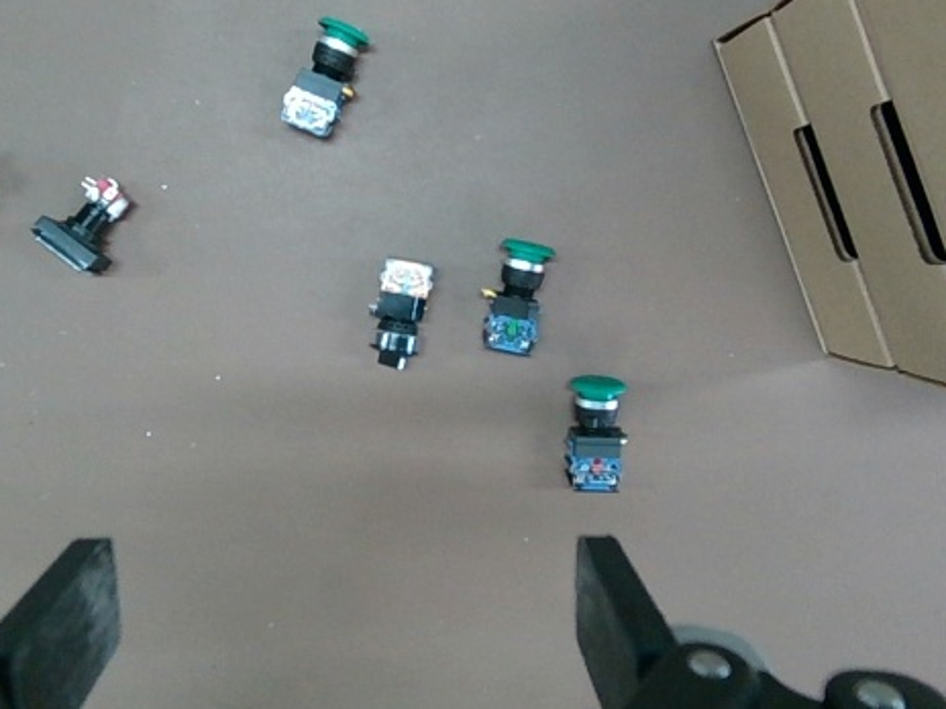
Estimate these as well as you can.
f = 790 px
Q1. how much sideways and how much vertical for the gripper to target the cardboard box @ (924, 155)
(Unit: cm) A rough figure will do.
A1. 27 cm right, 9 cm up

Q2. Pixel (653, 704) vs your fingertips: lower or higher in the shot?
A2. lower

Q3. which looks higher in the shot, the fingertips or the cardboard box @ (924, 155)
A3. the cardboard box @ (924, 155)

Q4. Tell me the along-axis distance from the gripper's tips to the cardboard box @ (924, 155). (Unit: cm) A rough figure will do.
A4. about 23 cm

